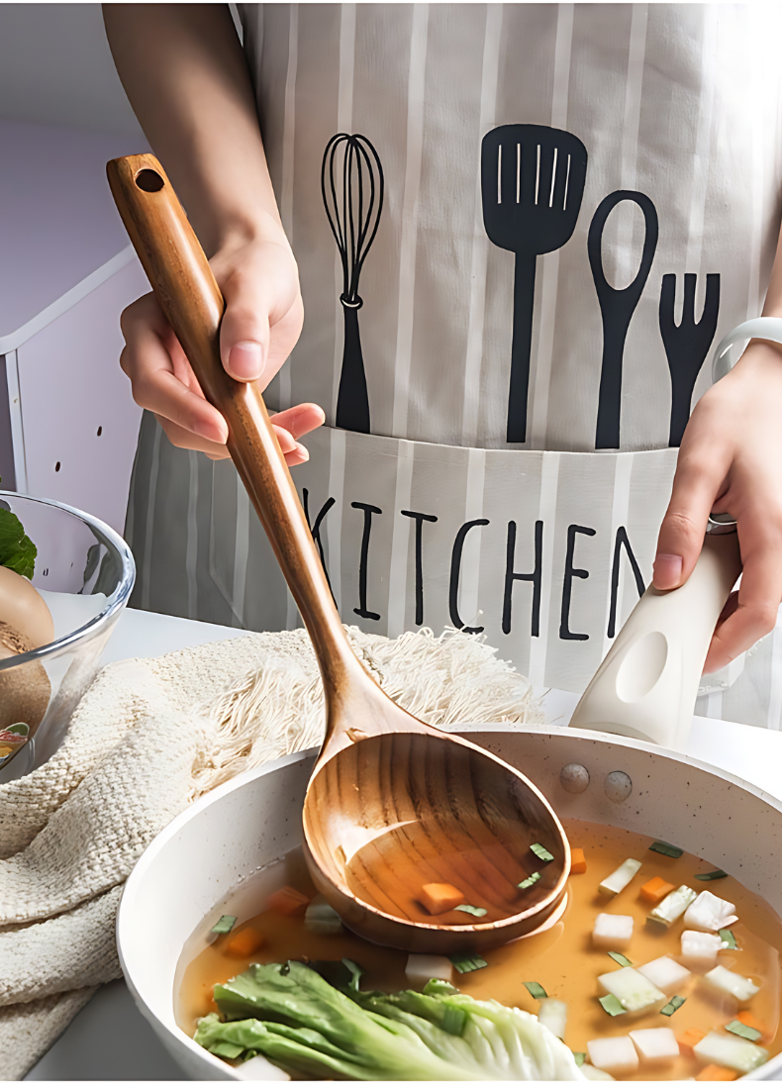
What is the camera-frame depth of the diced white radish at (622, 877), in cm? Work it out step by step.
Opposite edges: (603, 893), (639, 861)
True size across the view ≈ 2.3 cm
Apparent size = √((639 - 603)² + (893 - 861)²) = 48 px
Focal length ≈ 920 px
Depth = focal length × true size / apparent size = 920 × 2.3 / 48 = 44.1 cm
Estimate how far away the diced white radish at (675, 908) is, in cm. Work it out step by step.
Opposite edges: (656, 921), (691, 888)
True size across the view ≈ 2.2 cm
Apparent size = √((691 - 656)² + (921 - 888)²) = 48 px
Depth = focal length × true size / apparent size = 920 × 2.2 / 48 = 42.2 cm
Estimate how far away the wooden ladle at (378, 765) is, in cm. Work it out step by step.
Opposite edges: (107, 163), (559, 912)
True size across the view ≈ 43.5 cm
Apparent size = √((559 - 107)² + (912 - 163)²) = 875 px
Depth = focal length × true size / apparent size = 920 × 43.5 / 875 = 45.7 cm
